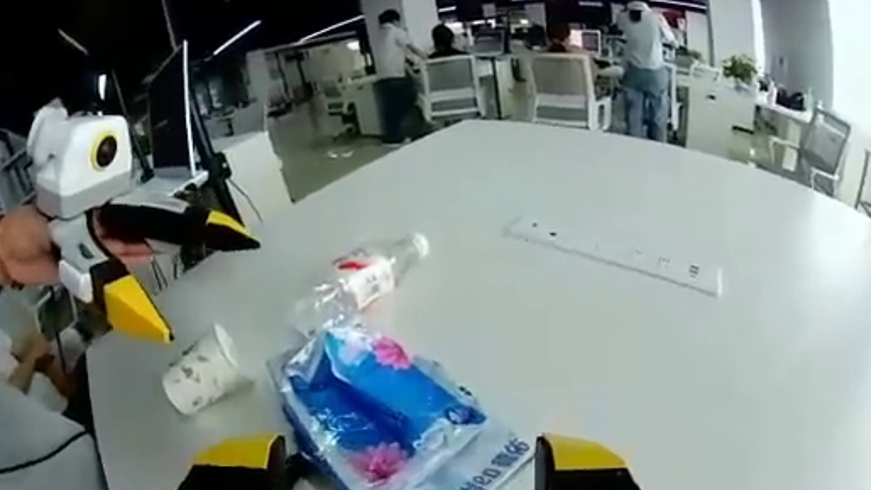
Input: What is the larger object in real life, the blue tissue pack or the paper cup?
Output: The blue tissue pack.
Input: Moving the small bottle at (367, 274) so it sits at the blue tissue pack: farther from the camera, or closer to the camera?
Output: Closer.
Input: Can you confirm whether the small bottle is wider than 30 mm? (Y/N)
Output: Y.
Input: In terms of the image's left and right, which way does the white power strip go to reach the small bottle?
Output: Left.
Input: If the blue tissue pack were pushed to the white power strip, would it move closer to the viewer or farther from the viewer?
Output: Farther.
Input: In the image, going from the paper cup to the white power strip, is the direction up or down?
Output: Up.
